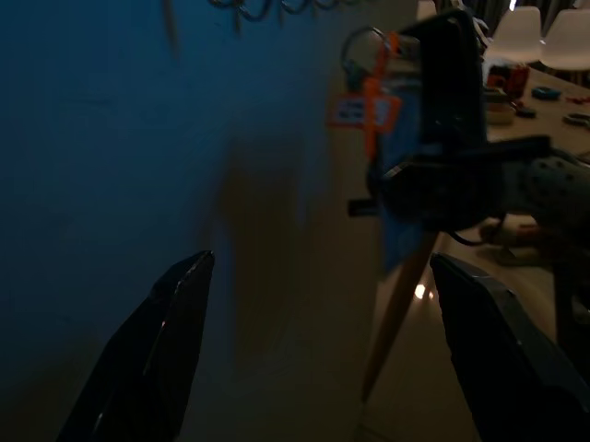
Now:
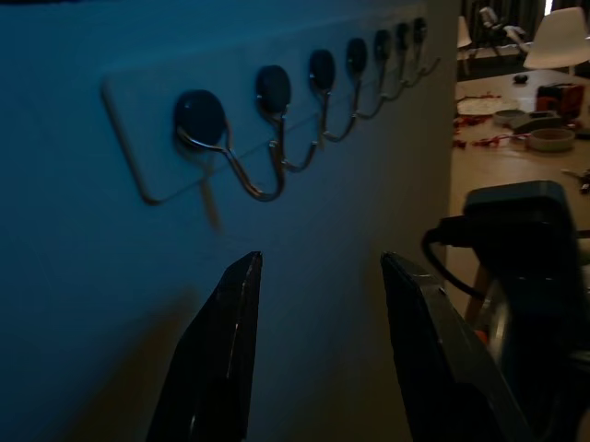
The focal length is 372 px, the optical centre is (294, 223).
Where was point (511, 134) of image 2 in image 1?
hidden
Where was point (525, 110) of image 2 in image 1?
hidden
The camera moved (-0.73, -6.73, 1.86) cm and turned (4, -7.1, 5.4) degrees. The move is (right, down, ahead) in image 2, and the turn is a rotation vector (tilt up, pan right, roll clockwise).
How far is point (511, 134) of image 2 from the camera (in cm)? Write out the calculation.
In image 1: hidden, so can't triangulate
Depth ≈ 85.2 cm
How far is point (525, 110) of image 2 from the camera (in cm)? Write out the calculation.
In image 1: hidden, so can't triangulate
Depth ≈ 92.3 cm
